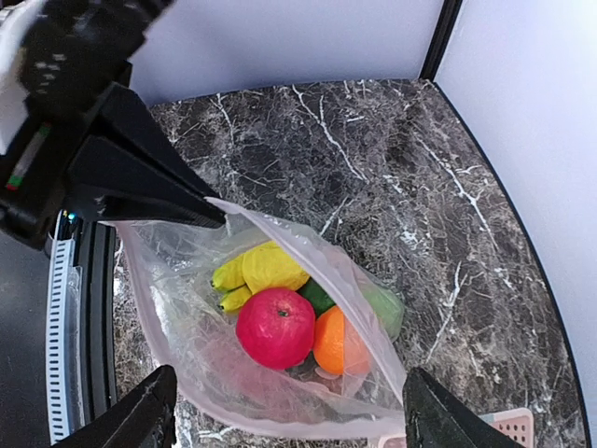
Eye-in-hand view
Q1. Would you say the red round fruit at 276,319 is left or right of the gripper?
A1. left

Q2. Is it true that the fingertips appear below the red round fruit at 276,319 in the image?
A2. yes

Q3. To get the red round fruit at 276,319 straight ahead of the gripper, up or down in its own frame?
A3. down

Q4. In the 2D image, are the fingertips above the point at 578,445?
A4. yes

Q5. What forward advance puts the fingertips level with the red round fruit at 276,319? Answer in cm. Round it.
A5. 14

